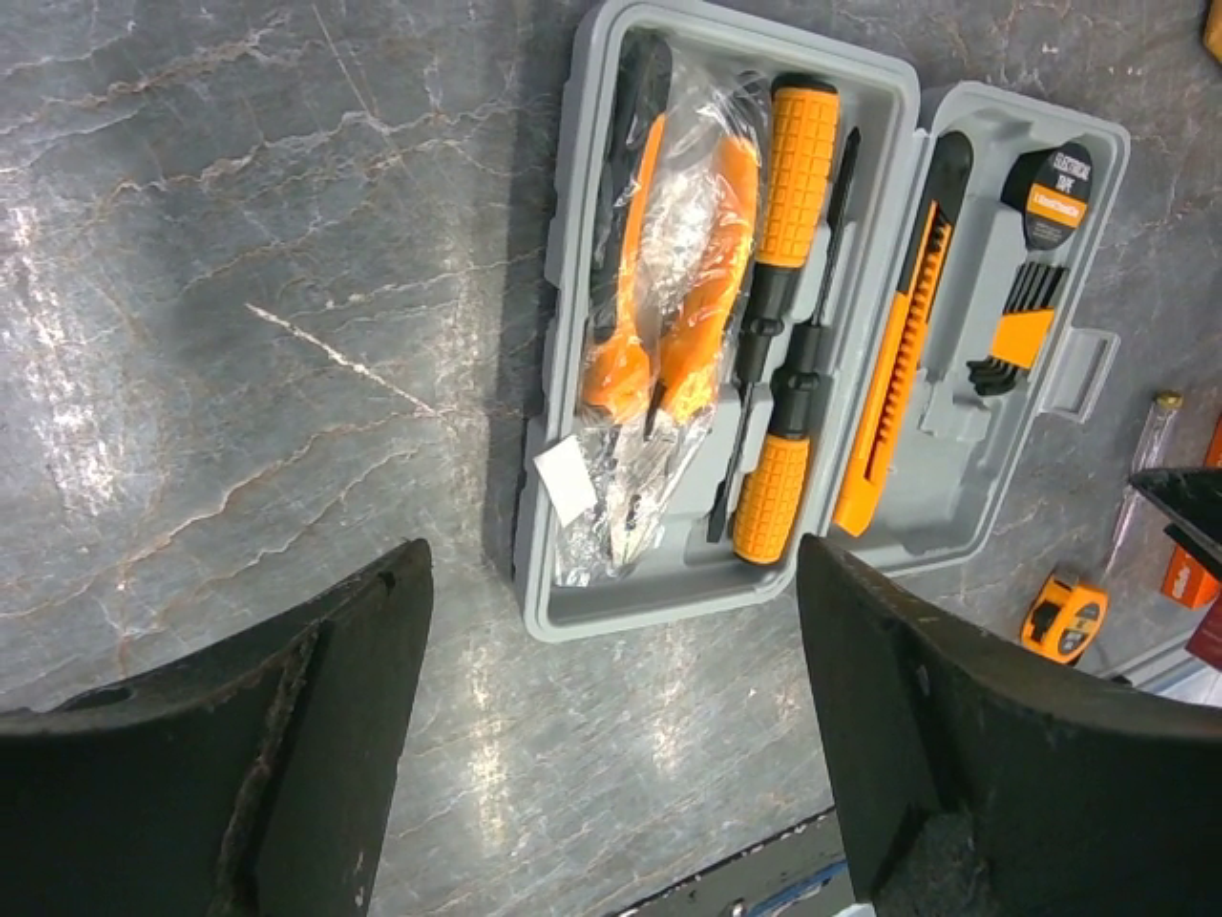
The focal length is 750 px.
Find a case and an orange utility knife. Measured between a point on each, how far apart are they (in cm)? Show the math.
Case: at (961, 440), depth ≈ 33.5 cm
Orange utility knife: at (875, 440), depth ≈ 30.5 cm
Offset across the image ≈ 4.9 cm
Depth offset = 33.5 - 30.5 = 3.0 cm
Distance = √(offset across the image² + depth offset²) = √(4.9² + 3.0²) = 5.7 cm
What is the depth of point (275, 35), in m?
0.17
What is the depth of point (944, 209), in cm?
27.0
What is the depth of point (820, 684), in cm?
13.0
